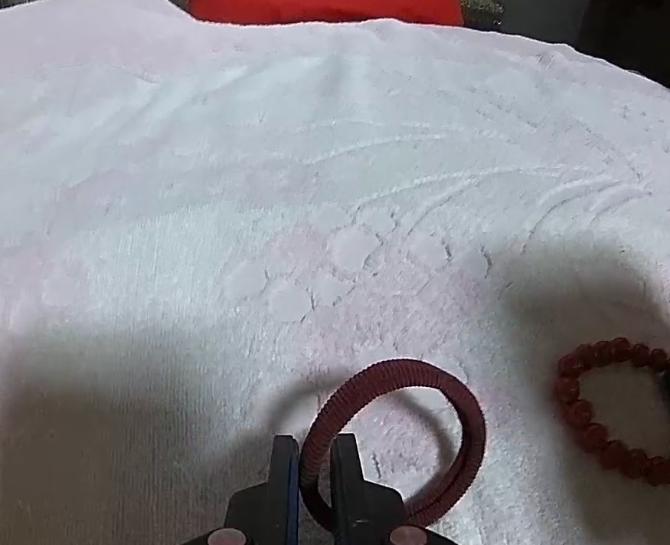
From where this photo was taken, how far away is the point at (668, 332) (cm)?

16.6 centimetres

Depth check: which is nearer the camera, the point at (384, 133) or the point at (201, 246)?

the point at (201, 246)

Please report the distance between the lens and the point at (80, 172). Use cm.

23.7 centimetres

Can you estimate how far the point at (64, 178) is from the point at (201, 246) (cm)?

11.9 centimetres

